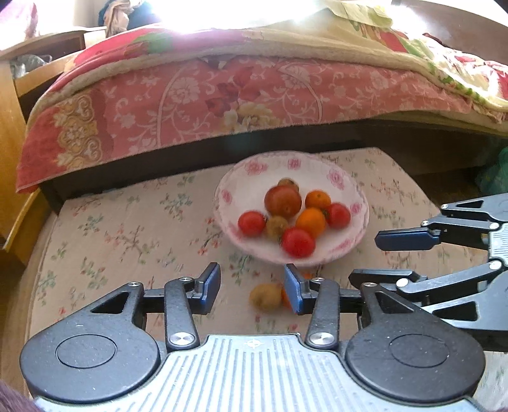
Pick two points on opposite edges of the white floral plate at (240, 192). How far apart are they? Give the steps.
Actual size ≈ 17.6 cm
Opposite edges: (213, 201), (368, 214)
Size in pixels = √((368 - 213)² + (214 - 201)²) = 156 px
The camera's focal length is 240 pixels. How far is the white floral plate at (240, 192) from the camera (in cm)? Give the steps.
Depth = focal length · actual size / size in pixels = 240 · 17.6 / 156 = 27.1 cm
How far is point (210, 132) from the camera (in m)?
0.32
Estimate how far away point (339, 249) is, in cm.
22.8
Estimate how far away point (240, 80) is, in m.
0.29
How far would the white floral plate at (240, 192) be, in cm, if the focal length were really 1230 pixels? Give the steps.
Depth = focal length · actual size / size in pixels = 1230 · 17.6 / 156 = 138.8 cm
